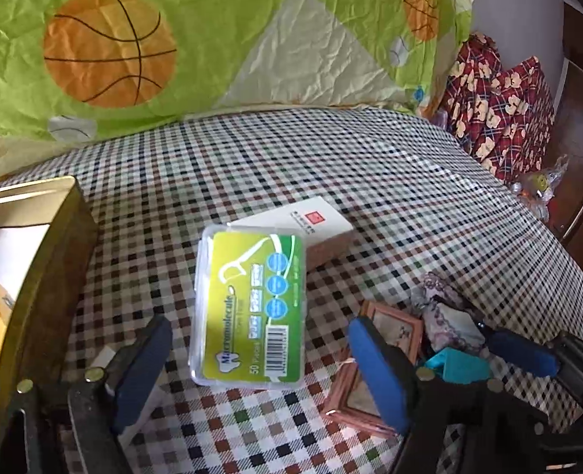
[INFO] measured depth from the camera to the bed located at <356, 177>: 27.9cm
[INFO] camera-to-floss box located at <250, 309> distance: 11.4cm
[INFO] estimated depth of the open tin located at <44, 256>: 9.9cm
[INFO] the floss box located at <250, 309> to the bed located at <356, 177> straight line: 21.0cm
